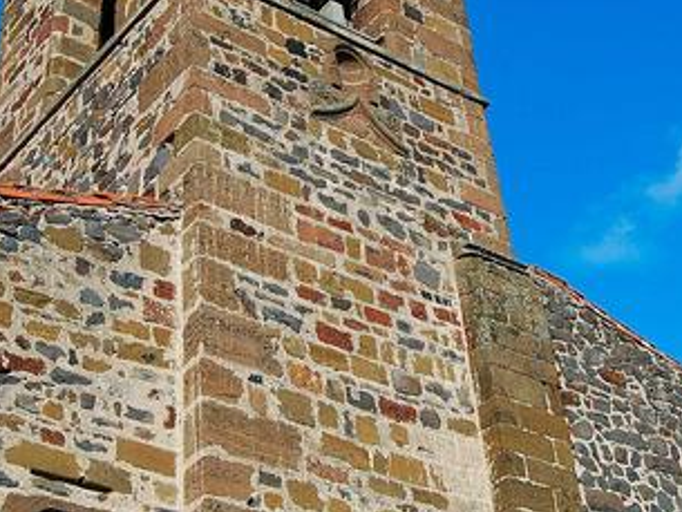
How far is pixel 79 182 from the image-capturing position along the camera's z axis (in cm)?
1130

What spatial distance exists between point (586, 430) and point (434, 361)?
1.64 m

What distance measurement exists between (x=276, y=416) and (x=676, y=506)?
4078mm

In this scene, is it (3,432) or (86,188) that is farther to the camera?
(86,188)

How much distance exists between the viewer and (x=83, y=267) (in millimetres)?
8833

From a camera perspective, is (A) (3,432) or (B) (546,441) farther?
(B) (546,441)

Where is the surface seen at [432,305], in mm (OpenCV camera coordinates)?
(677, 361, 10424)

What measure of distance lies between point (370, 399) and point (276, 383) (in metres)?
0.79

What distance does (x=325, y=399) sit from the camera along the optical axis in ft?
30.1

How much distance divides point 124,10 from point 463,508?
197 inches

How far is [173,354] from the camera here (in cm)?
891

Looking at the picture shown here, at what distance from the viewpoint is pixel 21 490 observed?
7.85 m

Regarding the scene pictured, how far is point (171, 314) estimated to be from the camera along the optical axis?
9.06 metres

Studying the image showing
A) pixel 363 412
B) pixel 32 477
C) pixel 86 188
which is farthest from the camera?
pixel 86 188

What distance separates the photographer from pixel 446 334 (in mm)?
10367

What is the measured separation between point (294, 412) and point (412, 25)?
15.0ft

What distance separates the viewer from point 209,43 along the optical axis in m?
10.3

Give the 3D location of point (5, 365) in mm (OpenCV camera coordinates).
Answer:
(-1928, 628, 8156)

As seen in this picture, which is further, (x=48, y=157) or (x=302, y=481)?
(x=48, y=157)

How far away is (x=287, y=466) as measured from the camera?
28.5ft

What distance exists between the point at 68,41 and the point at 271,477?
571cm

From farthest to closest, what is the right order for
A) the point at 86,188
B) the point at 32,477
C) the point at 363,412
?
the point at 86,188 > the point at 363,412 > the point at 32,477

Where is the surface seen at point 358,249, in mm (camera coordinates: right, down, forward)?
(129, -50, 10174)
